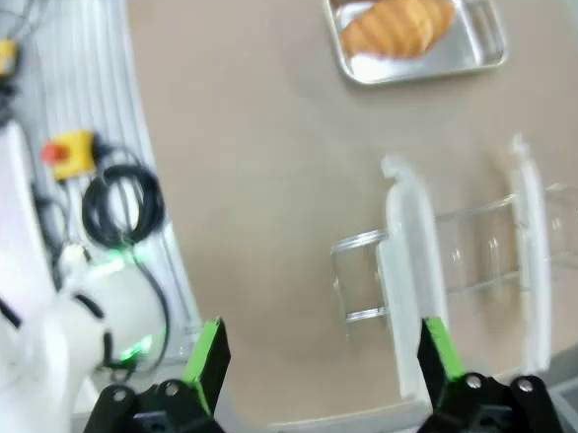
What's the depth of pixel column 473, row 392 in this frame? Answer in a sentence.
It's 84 mm away.
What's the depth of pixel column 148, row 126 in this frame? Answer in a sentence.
It's 412 mm away.
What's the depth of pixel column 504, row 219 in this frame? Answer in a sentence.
It's 364 mm away.
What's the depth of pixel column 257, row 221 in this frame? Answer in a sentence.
It's 404 mm away.
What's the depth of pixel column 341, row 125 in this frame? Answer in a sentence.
It's 380 mm away.
